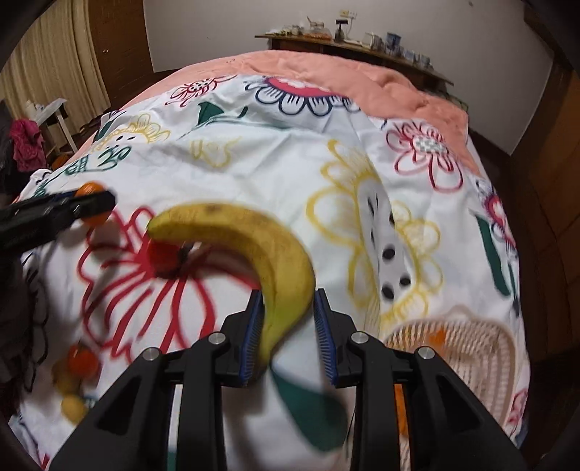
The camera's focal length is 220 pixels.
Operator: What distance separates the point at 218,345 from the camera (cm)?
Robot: Its depth is about 7.2cm.
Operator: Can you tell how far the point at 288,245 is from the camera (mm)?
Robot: About 125mm from the camera.
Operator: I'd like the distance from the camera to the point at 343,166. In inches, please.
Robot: 8.7in or so.
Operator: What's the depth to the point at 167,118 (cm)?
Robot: Somewhere near 42.2cm.
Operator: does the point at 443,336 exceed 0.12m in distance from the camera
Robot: Yes.
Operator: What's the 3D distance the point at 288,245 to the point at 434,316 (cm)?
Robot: Best guess: 21.0cm.
